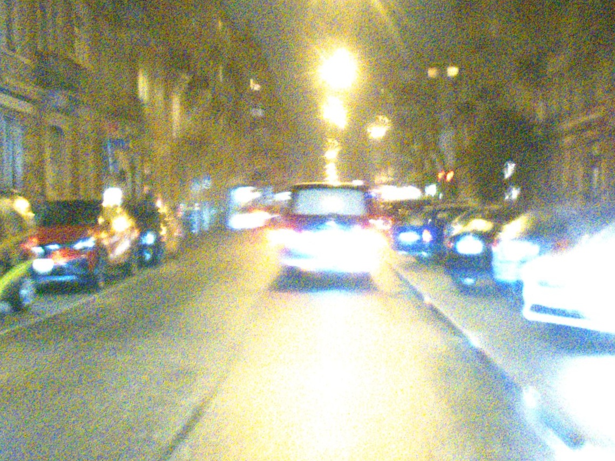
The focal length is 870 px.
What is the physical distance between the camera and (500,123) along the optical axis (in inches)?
1780

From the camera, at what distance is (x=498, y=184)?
46.3 meters

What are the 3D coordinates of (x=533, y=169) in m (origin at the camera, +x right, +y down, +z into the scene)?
(11.76, -2.99, 44.72)

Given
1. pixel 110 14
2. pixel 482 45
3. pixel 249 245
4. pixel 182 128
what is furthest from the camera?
pixel 482 45

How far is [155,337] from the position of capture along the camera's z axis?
34.3 ft

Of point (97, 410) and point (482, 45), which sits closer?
point (97, 410)

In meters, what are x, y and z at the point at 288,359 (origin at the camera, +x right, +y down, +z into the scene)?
(-0.19, 1.24, 8.83)

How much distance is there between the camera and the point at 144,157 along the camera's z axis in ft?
124

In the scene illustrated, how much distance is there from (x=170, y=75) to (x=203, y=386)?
3919cm

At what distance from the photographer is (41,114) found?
24828mm

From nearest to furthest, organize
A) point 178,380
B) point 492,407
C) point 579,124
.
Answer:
1. point 492,407
2. point 178,380
3. point 579,124

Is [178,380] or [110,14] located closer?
[178,380]

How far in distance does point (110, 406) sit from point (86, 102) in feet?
69.6

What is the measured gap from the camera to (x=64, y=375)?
26.4 ft

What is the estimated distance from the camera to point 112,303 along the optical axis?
548 inches

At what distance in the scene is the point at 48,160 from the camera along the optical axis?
26.2 metres

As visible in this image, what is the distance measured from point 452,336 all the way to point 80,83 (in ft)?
60.8

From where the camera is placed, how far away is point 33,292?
12339 millimetres

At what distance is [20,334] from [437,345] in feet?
16.3

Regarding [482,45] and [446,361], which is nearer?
[446,361]

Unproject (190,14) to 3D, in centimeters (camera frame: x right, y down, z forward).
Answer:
(-639, -1124, 4761)

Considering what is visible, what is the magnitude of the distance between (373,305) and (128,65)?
25.0 meters

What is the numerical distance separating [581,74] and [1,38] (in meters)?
27.1
